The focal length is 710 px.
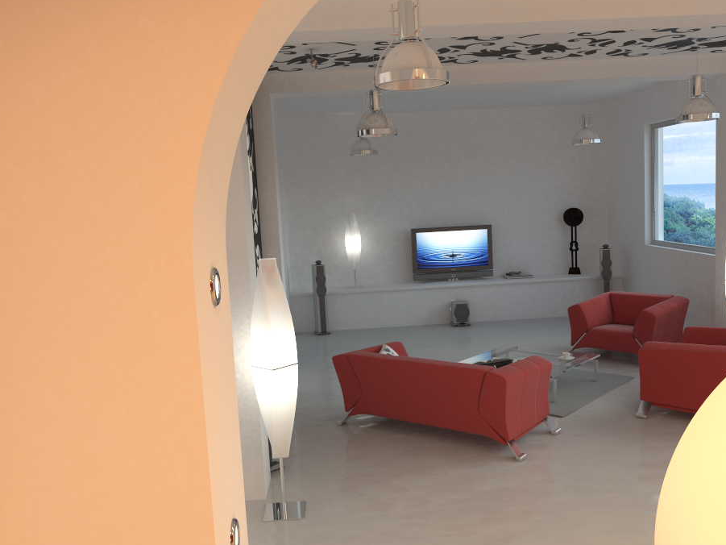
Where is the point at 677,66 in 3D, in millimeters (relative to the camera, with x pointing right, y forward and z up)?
(3441, 7793, 2254)

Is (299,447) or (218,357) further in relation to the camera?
(299,447)

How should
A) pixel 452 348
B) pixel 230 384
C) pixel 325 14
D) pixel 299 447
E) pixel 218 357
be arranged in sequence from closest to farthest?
pixel 218 357
pixel 230 384
pixel 325 14
pixel 299 447
pixel 452 348

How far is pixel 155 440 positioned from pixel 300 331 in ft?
32.9

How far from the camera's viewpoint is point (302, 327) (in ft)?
38.3

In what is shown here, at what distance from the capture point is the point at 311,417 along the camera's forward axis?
713 centimetres

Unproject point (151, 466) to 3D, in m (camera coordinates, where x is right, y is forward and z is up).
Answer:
(-0.50, 1.69, -0.46)

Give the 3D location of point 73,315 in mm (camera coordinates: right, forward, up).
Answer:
(-661, 1642, -99)

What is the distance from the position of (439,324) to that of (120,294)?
10.3 m

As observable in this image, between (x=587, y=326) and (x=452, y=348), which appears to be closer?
(x=587, y=326)

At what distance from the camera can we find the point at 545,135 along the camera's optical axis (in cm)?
1210

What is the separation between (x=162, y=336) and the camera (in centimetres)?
166

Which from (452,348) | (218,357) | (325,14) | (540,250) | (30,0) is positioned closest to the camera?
(30,0)

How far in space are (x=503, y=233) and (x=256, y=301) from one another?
8.10 metres

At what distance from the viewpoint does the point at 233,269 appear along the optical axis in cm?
504

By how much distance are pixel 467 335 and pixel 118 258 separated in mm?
9351

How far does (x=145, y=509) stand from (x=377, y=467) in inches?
165

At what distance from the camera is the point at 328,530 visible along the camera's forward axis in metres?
4.69

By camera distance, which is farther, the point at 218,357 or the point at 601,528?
the point at 601,528

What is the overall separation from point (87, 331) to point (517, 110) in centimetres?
1126

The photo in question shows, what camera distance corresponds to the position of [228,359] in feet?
6.77

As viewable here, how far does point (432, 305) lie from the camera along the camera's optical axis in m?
11.7

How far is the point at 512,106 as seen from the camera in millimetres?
11750
